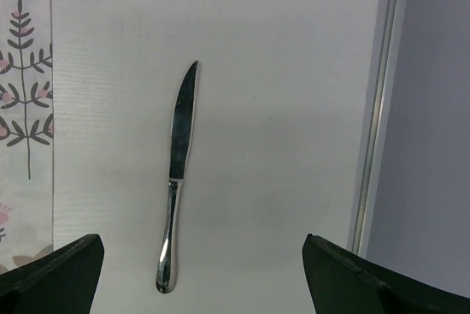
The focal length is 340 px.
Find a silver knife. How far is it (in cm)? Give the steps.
Location: (185, 106)
Opposite edges: (164, 293), (188, 68)
Apparent span = sqrt((188 - 164)^2 + (293 - 68)^2) = 226 px
Actual span ≈ 18.2 cm
Depth = focal length * actual span / apparent span = 340 * 18.2 / 226 = 27.4 cm
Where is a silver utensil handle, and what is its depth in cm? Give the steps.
Location: (167, 267)
Opposite edges: (164, 293), (178, 182)
Apparent span = sqrt((178 - 164)^2 + (293 - 182)^2) = 112 px
Actual span ≈ 9.6 cm
Depth = focal length * actual span / apparent span = 340 * 9.6 / 112 = 29.1 cm
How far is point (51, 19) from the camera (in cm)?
22.5
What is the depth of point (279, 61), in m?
0.265
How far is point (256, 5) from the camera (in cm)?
25.2
